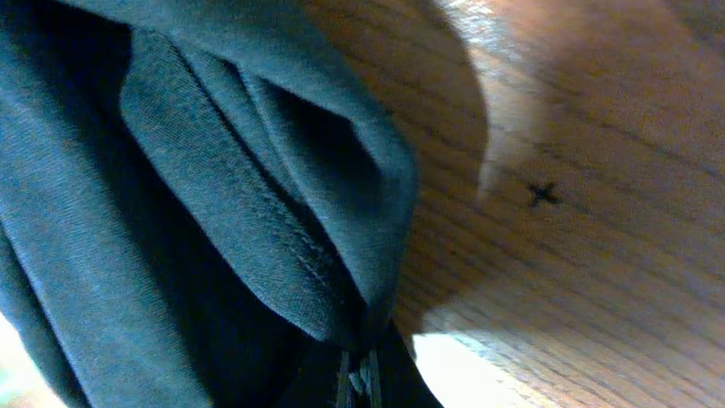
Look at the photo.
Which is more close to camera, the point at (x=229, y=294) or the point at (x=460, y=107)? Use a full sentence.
Looking at the point at (x=229, y=294) and the point at (x=460, y=107), what sits nearer the lens is the point at (x=460, y=107).
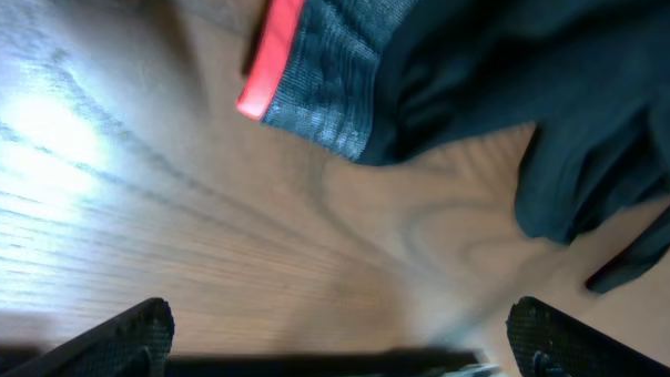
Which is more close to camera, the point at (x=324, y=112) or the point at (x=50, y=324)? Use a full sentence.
Looking at the point at (x=324, y=112) and the point at (x=50, y=324), what sits nearer the lens is the point at (x=324, y=112).
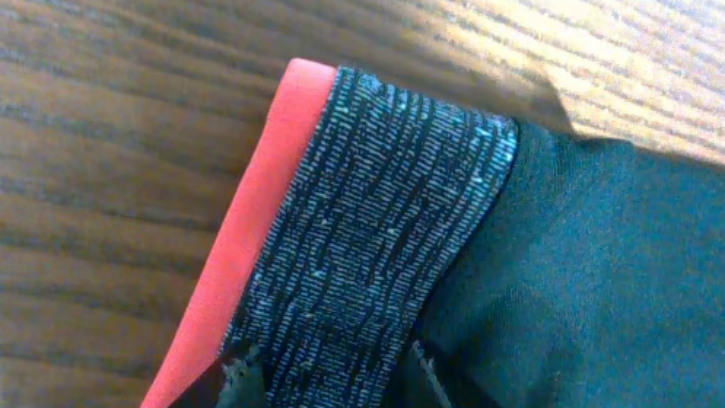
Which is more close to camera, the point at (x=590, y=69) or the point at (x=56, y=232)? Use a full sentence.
Looking at the point at (x=590, y=69) and the point at (x=56, y=232), what sits nearer the lens is the point at (x=56, y=232).
